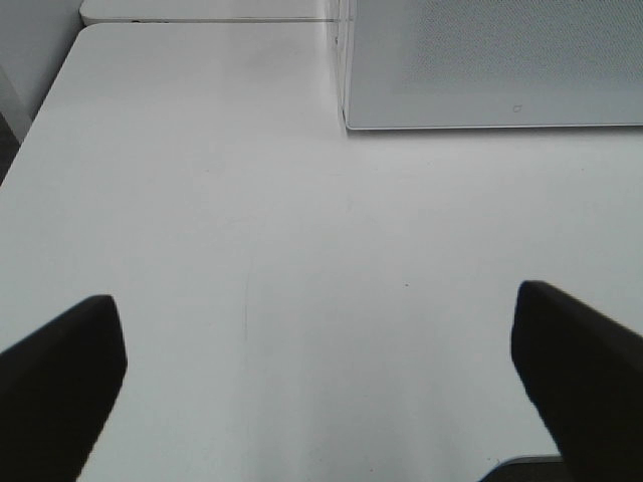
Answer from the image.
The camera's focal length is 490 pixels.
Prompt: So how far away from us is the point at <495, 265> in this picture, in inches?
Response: approx. 16.6 inches

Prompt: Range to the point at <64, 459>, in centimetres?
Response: approx. 9.6 centimetres

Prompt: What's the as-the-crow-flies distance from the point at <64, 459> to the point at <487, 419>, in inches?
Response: approx. 12.0 inches

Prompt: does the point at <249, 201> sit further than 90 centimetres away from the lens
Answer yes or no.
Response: no

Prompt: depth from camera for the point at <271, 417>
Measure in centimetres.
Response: approx. 33.6 centimetres

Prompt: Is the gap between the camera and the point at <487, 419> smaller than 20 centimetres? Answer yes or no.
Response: no

